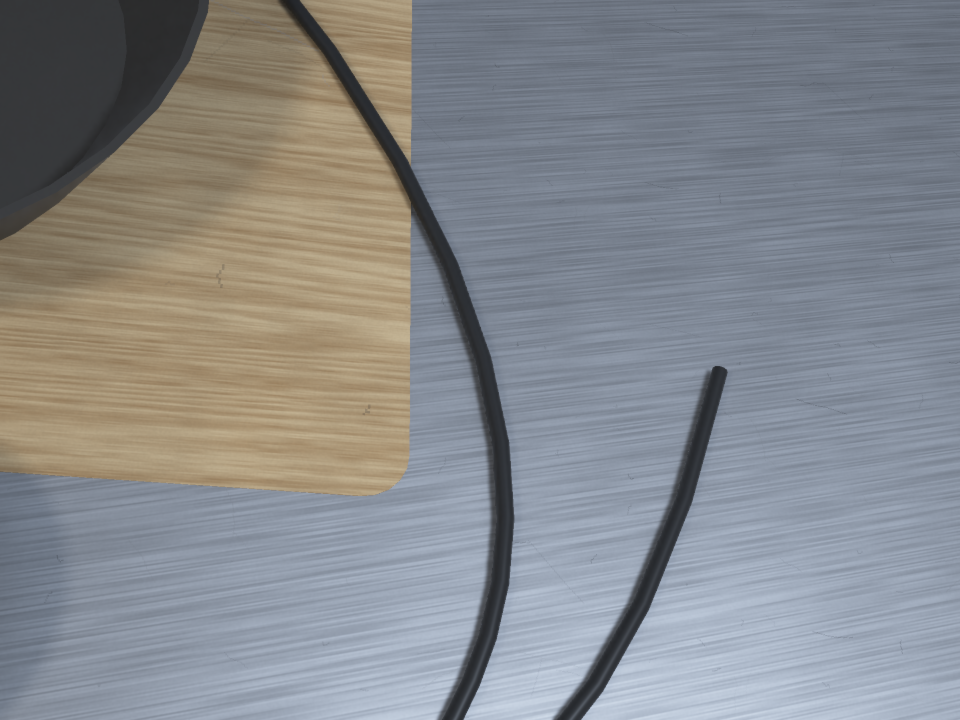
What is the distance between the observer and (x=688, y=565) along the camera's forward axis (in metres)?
0.39

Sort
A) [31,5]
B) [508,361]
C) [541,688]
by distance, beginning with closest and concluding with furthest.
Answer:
[541,688] → [508,361] → [31,5]

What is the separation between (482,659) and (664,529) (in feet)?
0.23

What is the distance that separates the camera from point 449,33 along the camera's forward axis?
1.592 ft

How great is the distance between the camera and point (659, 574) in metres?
0.38

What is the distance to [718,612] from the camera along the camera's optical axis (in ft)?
1.27

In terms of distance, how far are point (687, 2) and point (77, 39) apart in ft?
0.76

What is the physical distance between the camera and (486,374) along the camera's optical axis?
16.00 inches

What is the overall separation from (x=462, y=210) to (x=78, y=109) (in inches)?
5.07

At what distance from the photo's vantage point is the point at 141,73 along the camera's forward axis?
423mm

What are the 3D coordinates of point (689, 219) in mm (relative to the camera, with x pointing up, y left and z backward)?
(49, -73, -463)

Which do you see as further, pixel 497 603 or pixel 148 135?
pixel 148 135

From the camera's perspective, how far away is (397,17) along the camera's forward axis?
48.4cm

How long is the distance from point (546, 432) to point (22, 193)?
0.581ft

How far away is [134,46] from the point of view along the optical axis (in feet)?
1.44

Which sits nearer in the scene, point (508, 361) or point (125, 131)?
point (125, 131)

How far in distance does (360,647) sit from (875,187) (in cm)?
26.3

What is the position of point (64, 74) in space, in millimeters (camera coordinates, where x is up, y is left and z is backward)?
(94, 136, -434)

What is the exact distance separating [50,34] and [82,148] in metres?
0.05

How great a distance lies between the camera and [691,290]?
447 mm

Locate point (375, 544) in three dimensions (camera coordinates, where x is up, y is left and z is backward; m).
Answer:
(-0.052, 0.030, -0.376)

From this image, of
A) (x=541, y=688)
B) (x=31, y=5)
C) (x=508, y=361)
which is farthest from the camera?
(x=31, y=5)
